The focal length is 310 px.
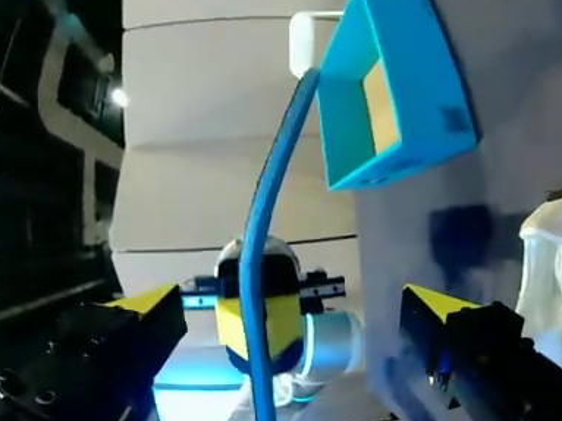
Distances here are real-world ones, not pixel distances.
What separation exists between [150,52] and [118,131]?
429.1 centimetres

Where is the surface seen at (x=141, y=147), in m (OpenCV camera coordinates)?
(-0.925, -0.397, 1.866)

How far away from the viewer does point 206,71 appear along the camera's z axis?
1786mm

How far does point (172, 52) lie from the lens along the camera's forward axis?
1.714 metres

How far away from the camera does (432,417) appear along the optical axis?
0.516 metres

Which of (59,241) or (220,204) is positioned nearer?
(220,204)

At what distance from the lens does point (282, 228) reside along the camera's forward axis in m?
1.710

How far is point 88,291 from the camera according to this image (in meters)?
5.381

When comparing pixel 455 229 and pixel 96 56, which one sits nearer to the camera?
pixel 455 229

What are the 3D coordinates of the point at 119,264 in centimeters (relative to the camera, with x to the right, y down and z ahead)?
(-92.7, 33.2, 159.6)

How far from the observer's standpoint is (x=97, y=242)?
5.751 meters

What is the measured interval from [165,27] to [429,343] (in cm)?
214.8

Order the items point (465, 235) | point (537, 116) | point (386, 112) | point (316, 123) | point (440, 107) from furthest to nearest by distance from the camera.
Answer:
point (316, 123) > point (386, 112) > point (465, 235) > point (440, 107) > point (537, 116)

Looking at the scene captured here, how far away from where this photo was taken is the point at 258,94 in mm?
1875

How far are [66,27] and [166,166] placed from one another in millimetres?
4358

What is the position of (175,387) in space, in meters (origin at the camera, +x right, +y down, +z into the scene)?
(-0.706, 1.202, 1.739)

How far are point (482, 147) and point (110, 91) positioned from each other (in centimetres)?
611.6

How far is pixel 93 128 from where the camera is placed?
16.688 feet

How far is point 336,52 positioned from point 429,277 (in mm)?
522

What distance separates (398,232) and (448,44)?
42.6cm

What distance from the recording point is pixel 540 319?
22.6 cm

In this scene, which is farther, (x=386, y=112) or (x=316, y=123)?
(x=316, y=123)

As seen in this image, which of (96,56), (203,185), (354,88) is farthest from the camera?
(96,56)
